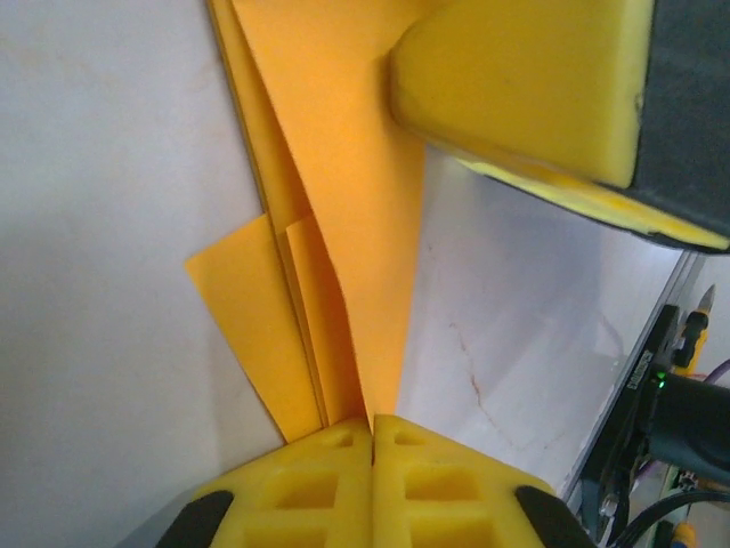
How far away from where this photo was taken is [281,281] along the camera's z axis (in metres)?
0.073

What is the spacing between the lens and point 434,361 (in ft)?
0.373

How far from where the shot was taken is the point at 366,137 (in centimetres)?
7.8

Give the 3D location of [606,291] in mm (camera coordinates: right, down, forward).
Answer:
(121, 9, 224)

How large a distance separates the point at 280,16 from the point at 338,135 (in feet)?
0.062

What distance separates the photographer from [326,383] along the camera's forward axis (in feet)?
0.269

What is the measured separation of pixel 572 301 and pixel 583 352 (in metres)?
0.041

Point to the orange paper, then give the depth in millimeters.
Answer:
(342, 171), 75 millimeters

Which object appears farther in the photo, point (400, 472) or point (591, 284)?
point (591, 284)

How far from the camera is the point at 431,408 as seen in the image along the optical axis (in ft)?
0.384

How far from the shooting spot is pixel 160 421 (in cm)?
6.3

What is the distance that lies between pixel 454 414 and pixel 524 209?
65 mm

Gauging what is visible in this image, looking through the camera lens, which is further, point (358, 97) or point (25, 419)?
point (358, 97)

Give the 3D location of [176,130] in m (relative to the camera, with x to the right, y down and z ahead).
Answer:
(-0.024, -0.018, 0.057)

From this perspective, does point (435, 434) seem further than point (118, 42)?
Yes

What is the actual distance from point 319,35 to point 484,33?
2.5 centimetres

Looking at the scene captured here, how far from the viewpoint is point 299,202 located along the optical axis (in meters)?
0.071

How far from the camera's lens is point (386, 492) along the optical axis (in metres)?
0.063
